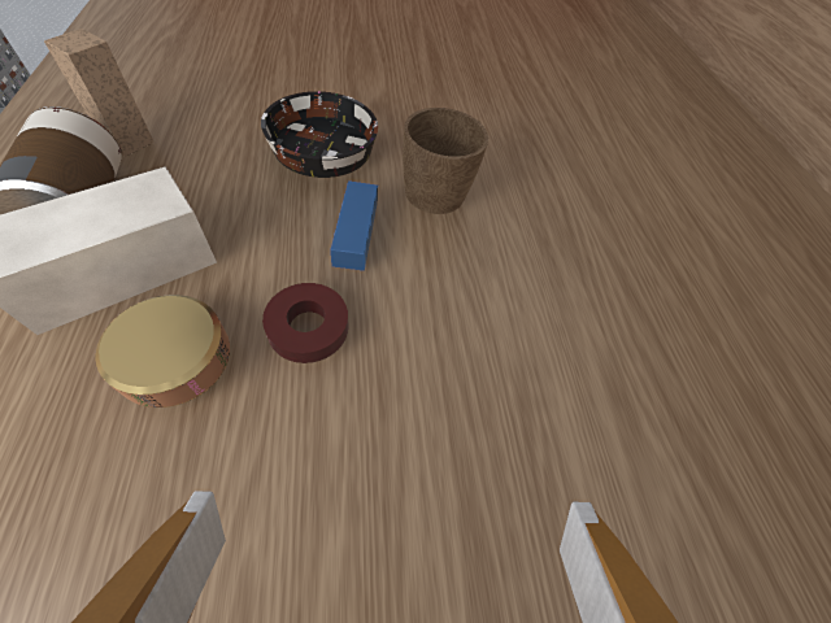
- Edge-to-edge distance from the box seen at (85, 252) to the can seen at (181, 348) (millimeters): 36
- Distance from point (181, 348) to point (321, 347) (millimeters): 101
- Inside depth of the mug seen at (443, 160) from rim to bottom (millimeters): 71
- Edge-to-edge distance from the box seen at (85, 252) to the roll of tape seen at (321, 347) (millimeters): 80
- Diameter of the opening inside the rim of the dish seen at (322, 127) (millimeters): 125
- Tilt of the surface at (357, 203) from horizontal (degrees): 0
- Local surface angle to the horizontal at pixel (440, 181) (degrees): 85
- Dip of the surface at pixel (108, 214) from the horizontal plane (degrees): 0
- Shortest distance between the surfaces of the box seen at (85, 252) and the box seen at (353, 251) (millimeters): 108
